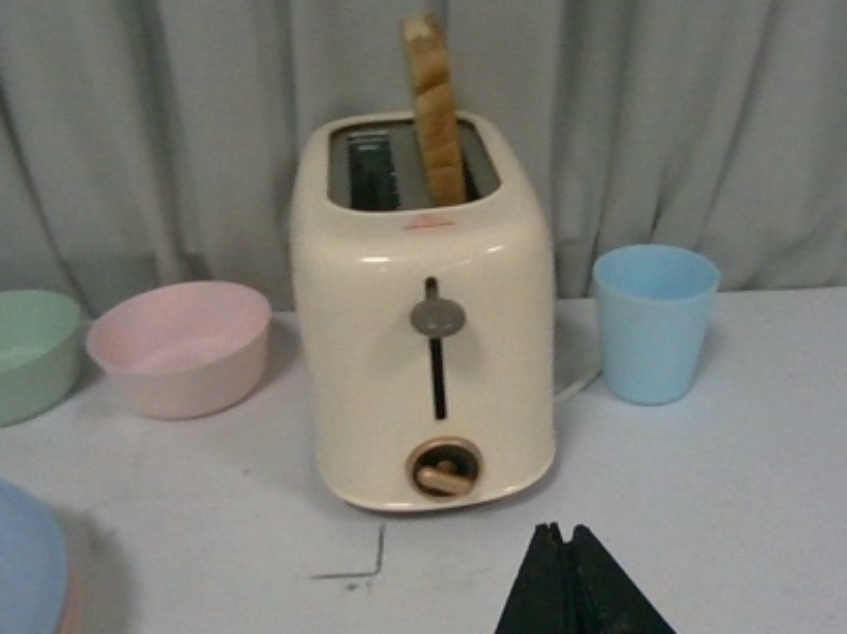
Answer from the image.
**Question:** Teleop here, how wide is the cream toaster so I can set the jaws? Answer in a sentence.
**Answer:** I'd estimate 123 mm.

